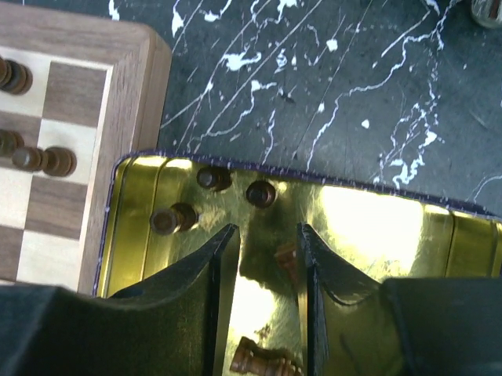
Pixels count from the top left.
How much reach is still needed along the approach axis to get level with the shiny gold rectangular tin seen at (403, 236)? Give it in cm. 1.9 centimetres.
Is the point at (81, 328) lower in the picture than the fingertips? Yes.
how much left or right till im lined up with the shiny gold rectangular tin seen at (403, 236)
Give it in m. 0.075 metres to the right.
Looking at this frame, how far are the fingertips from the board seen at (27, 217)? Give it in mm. 130 millimetres.
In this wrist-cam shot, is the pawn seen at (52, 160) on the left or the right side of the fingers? Left.
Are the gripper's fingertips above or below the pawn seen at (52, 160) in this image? Below.
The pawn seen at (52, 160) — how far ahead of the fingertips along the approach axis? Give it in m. 0.035 metres.
